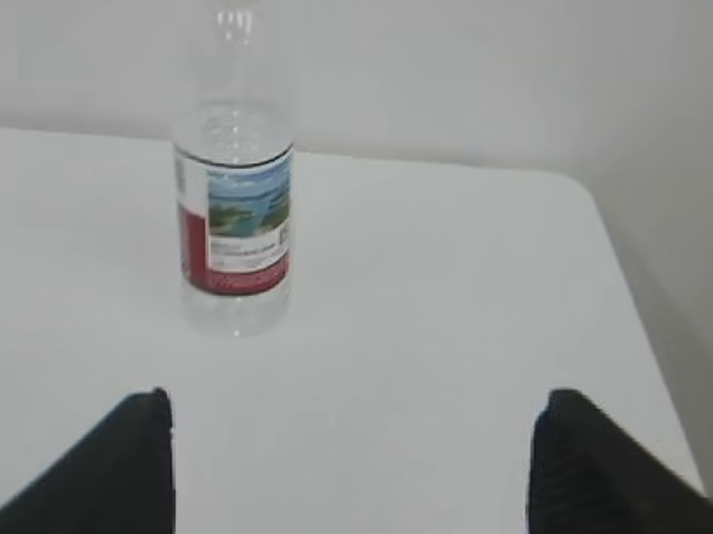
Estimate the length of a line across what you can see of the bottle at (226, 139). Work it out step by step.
Actual size ≈ 5.9 cm
Edge pixels: (174, 139), (291, 139)
Size in the image = 291 − 174 = 117 px
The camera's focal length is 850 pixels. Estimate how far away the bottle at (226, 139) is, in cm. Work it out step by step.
Distance = focal length × actual size / size in the image = 850 × 5.9 / 117 = 42.9 cm
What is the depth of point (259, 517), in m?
0.407
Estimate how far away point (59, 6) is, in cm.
61.0
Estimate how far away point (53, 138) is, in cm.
63.6
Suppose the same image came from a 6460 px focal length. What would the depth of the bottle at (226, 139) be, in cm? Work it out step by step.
Distance = focal length × actual size / size in the image = 6460 × 5.9 / 117 = 325.8 cm
